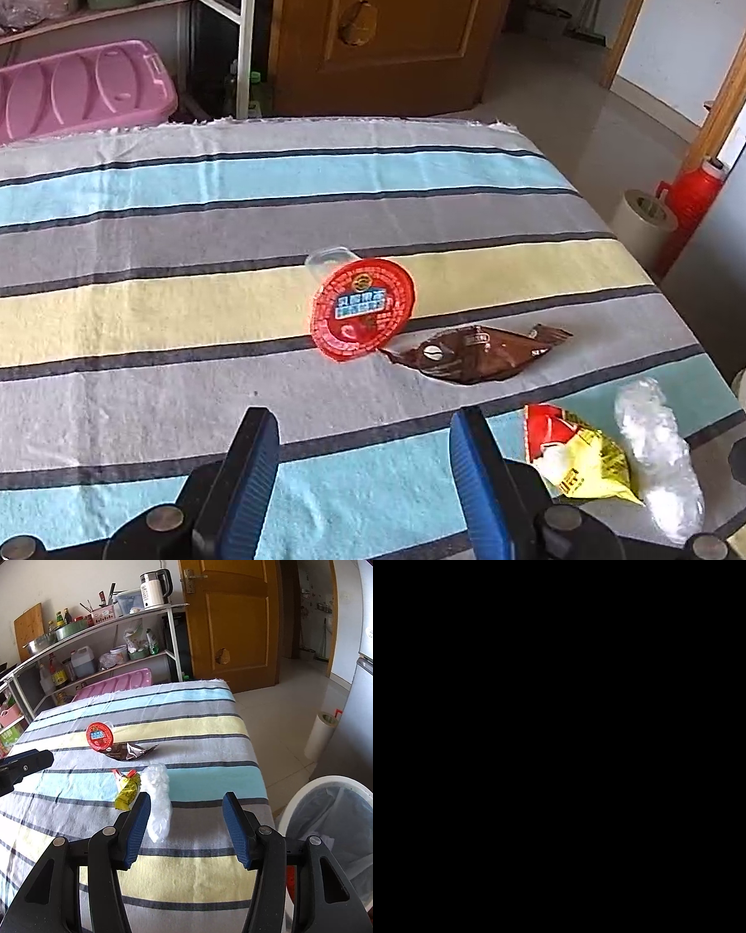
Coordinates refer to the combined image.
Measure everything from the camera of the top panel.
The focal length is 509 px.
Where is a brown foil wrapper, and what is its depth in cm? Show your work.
Position in the image: (474, 355)
Endpoints: (477, 326), (477, 383)
Size in the image = 383 − 326 = 57 px
Real size ≈ 2.6 cm
Distance from the camera = focal length × real size / size in the image = 509 × 2.6 / 57 = 23.2 cm
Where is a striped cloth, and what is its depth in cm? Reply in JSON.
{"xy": [44, 306], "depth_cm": 20.9}
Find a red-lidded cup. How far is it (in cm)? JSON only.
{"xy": [366, 310], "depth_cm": 21.3}
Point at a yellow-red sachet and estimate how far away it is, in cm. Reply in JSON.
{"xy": [582, 455], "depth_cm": 18.3}
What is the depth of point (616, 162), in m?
1.600
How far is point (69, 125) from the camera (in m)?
0.651
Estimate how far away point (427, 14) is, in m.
1.232
